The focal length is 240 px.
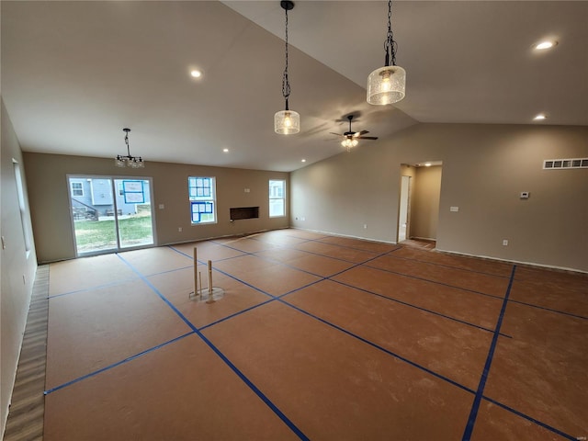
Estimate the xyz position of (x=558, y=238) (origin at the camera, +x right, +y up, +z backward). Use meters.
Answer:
(5.30, -0.36, -4.71)

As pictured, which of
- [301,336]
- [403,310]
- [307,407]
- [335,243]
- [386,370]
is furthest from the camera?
[335,243]

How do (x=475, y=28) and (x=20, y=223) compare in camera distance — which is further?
(x=20, y=223)

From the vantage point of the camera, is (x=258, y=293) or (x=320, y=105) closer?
(x=258, y=293)

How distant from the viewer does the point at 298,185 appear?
987 centimetres

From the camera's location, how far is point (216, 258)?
5.65 meters

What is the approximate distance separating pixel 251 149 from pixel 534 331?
6424mm

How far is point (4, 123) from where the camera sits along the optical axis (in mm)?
3084

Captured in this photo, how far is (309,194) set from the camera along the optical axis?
941 centimetres

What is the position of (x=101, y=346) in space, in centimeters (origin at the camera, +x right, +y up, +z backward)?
(-202, -133, -247)

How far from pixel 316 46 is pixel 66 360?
428 centimetres

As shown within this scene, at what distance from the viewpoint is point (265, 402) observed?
1800 mm

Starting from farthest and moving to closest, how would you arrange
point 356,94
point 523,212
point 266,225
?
point 266,225
point 523,212
point 356,94

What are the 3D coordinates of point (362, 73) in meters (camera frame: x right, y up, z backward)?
(1.00, 2.13, -3.42)

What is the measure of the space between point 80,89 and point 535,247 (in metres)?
8.48

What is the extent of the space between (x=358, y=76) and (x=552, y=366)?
13.2 feet

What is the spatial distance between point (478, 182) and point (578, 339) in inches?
152

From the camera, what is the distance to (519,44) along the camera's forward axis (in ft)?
7.52

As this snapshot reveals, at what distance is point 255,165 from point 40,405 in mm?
7480

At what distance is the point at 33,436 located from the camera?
155 cm

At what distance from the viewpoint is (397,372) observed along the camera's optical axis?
2102 millimetres

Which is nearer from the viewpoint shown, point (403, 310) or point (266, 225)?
point (403, 310)

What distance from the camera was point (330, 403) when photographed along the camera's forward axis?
1.80m
